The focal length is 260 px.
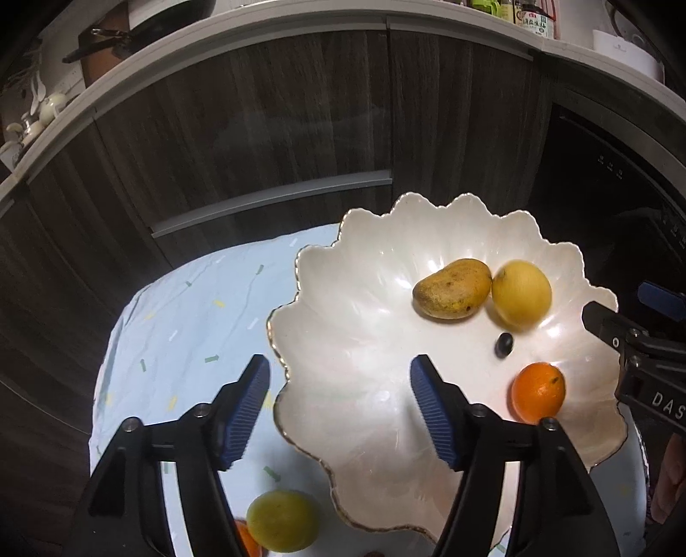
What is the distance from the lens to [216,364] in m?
0.215

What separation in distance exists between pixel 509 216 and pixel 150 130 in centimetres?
59.3

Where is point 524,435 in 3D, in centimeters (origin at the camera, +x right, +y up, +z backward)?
(6.0, -4.7, -6.1)

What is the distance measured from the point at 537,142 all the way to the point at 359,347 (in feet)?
2.193

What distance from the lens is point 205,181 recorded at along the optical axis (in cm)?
45.7

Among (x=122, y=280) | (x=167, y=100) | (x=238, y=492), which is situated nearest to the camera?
(x=238, y=492)

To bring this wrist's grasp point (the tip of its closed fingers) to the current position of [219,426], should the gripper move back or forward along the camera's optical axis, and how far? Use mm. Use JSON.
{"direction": "back", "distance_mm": 63}

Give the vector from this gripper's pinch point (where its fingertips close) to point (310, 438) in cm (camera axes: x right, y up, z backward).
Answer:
(-1.6, -4.4, 0.5)

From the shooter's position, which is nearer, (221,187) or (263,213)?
(221,187)

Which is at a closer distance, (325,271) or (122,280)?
(325,271)

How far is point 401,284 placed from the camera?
0.791 ft

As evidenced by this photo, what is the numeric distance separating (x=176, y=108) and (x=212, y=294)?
14.75 inches

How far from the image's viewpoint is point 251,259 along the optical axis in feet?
0.974

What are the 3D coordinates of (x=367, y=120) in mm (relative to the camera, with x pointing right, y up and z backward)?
(53, 325, -421)

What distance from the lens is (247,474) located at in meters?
0.154

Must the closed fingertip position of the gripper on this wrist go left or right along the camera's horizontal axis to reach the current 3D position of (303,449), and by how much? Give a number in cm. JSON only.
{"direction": "left", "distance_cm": 1.8}

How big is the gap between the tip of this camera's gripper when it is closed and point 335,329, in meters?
0.072

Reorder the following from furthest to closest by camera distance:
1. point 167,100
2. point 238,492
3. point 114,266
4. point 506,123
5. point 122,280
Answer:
point 122,280
point 114,266
point 506,123
point 167,100
point 238,492

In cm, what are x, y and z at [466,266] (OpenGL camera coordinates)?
(10.8, 2.2, -20.6)

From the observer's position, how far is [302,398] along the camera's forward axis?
0.144 metres

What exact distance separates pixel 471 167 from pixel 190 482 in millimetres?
684

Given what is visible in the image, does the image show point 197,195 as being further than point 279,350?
Yes

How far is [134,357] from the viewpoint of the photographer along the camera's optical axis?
0.717 feet

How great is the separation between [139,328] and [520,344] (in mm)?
402

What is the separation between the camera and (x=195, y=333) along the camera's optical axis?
0.238m

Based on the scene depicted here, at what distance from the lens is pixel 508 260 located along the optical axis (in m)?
0.220

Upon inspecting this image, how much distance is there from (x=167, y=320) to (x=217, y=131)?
0.358 m
